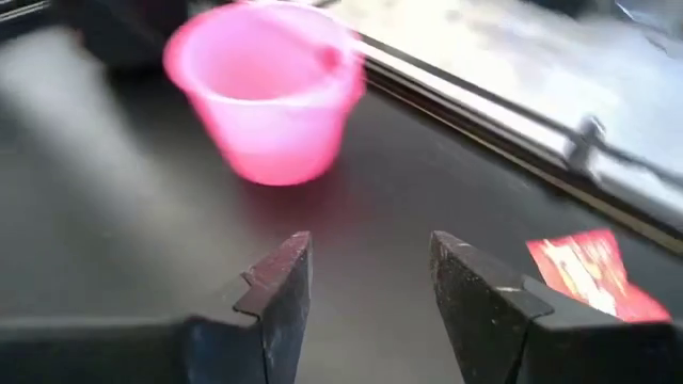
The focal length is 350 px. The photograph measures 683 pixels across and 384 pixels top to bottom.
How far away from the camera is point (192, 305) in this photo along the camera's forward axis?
10.93 inches

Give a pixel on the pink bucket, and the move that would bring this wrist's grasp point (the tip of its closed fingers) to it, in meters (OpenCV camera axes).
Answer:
(268, 90), offset (-0.085, -0.124, 0.257)

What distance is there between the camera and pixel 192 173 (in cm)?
35.7

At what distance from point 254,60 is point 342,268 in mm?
215

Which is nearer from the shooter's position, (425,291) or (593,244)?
(425,291)

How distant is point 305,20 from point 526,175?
27.7cm

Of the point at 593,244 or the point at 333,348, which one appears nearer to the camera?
the point at 333,348

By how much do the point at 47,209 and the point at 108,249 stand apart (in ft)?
0.277

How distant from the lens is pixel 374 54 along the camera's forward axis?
487 mm

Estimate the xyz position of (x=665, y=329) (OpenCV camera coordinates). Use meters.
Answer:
(0.037, 0.016, 0.039)

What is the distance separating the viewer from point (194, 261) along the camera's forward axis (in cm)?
30.0

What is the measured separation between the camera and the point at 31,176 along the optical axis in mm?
350

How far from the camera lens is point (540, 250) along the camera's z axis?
313 mm

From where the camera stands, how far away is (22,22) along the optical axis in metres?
0.498

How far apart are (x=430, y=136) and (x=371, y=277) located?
7.38 inches

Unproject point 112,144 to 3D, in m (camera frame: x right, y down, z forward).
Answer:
(-0.248, -0.050, 0.379)

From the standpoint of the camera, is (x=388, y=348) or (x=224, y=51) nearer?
(x=388, y=348)

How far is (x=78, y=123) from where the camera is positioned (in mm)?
397

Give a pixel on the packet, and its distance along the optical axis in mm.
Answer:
(586, 273), 295 mm
